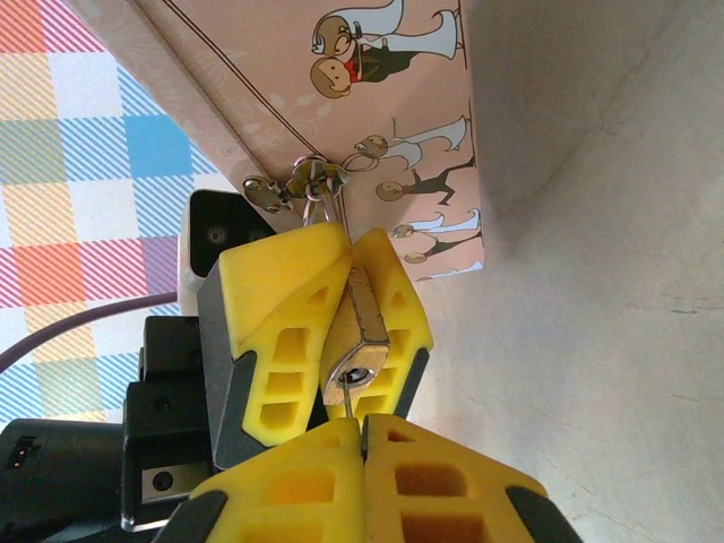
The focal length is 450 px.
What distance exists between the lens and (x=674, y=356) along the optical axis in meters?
0.140

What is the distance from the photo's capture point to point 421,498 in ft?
0.201

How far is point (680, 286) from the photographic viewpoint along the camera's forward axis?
0.135 metres

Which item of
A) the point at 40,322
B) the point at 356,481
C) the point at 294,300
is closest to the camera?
the point at 356,481

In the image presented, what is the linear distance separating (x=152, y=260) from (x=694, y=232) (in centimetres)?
67.4

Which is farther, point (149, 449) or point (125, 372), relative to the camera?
point (125, 372)

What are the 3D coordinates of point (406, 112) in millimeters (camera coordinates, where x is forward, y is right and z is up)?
(136, 15, 49)

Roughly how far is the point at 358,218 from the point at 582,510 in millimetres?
162

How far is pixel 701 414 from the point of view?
13.2 centimetres

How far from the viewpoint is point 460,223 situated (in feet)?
0.627

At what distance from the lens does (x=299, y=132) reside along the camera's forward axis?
5.44 inches

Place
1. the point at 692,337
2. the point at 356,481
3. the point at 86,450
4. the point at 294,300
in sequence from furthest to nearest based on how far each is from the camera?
the point at 86,450 → the point at 692,337 → the point at 294,300 → the point at 356,481

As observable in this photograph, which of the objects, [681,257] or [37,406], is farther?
[37,406]

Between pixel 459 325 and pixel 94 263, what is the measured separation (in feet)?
1.874

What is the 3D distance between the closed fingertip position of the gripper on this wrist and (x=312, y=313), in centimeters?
3.3

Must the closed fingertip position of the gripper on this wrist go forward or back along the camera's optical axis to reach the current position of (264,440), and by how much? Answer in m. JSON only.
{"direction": "forward", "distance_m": 0.030}

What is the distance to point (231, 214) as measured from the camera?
0.198 m

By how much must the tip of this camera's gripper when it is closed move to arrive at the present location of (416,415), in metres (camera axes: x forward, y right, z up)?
(0.378, 0.062, -0.116)

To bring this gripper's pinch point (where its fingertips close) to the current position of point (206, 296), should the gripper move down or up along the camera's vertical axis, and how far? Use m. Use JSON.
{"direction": "up", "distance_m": 0.028}

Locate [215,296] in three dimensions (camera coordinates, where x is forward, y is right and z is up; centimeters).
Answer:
(12.6, -4.0, -0.7)

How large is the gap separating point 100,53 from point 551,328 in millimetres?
696

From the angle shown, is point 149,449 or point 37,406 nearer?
point 149,449

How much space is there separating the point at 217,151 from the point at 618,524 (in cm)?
20.3

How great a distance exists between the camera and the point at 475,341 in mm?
296

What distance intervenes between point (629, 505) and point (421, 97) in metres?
0.166

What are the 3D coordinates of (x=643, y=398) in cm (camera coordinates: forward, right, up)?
(15.5, 10.1, -4.4)

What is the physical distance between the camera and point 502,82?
0.231 meters
